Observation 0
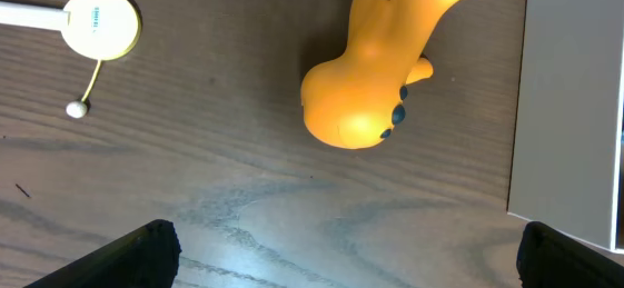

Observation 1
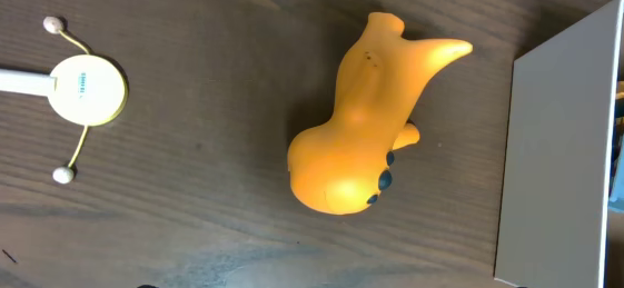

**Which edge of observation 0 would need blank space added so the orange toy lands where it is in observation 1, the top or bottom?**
top

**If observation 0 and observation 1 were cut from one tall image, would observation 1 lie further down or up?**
up

